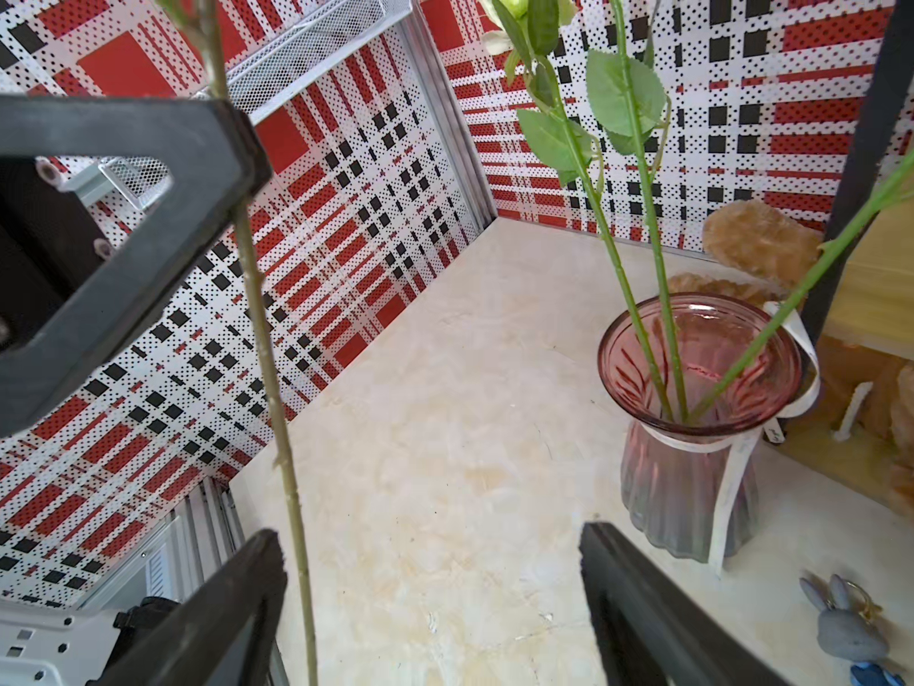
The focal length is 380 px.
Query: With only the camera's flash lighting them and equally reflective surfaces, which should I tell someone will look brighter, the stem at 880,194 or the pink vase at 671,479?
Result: The stem
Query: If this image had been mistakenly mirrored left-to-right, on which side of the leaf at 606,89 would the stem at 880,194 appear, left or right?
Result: Left
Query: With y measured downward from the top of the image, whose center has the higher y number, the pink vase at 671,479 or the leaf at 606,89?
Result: The pink vase
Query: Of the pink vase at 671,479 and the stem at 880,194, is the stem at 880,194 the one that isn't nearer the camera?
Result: No
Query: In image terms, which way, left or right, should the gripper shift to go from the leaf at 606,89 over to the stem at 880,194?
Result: Right
